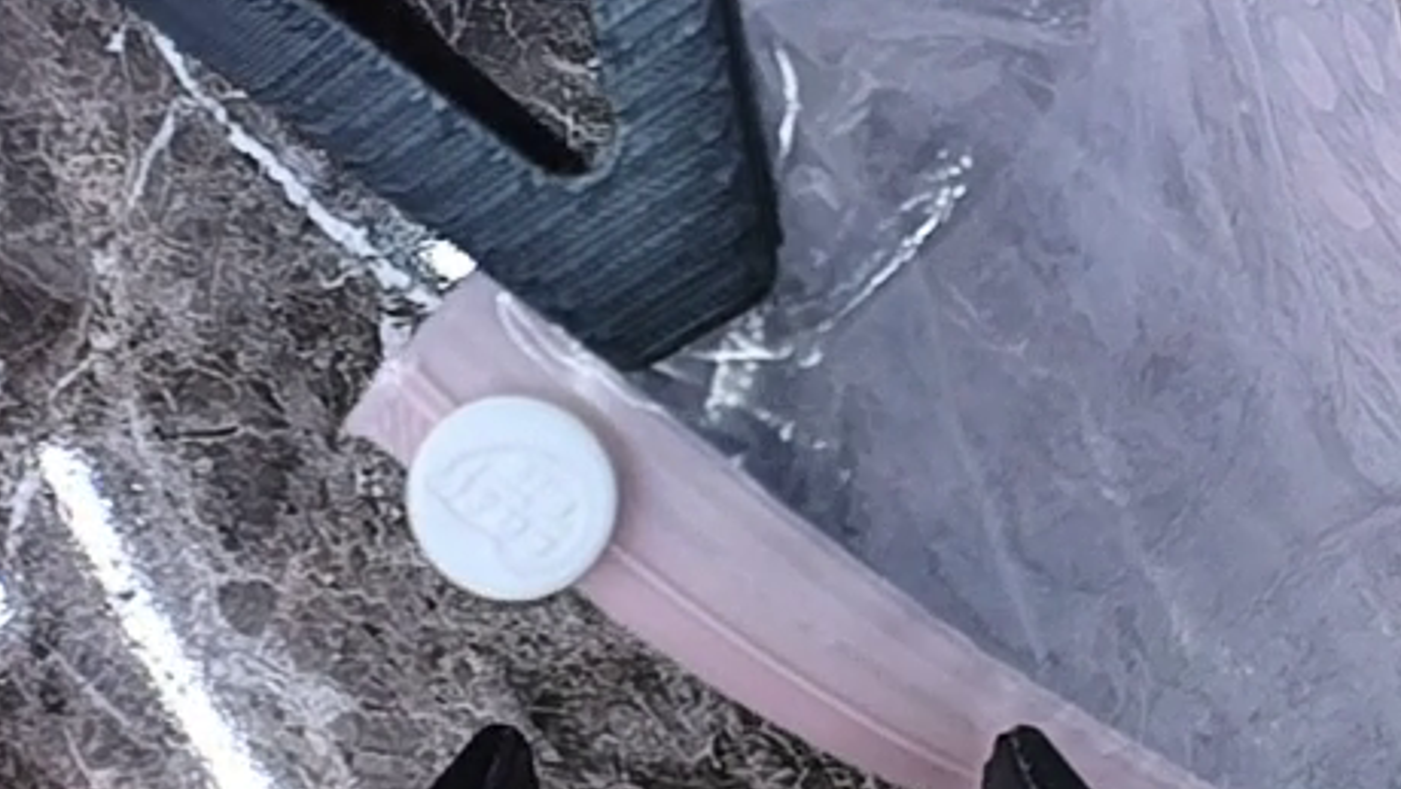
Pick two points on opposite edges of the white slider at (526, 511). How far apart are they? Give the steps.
True size ~ 1.5 cm
Endpoints: (438, 423), (587, 572)
Size in the image = sqrt((587 - 438)**2 + (572 - 423)**2) = 211 px
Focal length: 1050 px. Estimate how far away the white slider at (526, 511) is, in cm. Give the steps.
Depth = focal length * true size / size in the image = 1050 * 1.5 / 211 = 7.5 cm
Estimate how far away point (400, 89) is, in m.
0.07
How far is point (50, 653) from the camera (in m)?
0.23
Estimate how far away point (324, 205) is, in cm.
28.7
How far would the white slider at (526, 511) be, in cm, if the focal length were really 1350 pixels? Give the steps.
Depth = focal length * true size / size in the image = 1350 * 1.5 / 211 = 9.6 cm
